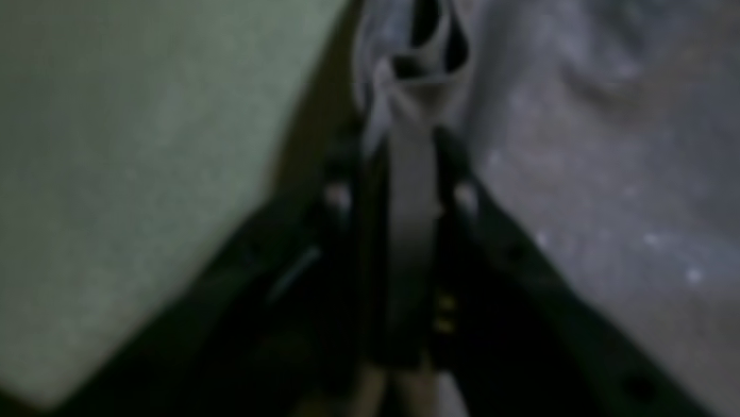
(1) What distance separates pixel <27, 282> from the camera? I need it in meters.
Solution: About 0.126 m from the camera.
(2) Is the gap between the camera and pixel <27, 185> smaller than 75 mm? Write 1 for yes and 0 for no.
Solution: 0
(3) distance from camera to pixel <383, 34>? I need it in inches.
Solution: The camera is 5.1 in from pixel <383, 34>.
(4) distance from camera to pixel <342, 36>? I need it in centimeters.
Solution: Its depth is about 13.3 cm.
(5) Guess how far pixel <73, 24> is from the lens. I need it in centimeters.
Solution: It's roughly 12.4 cm from the lens.
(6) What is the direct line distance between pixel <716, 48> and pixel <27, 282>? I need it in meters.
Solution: Looks like 0.170 m.
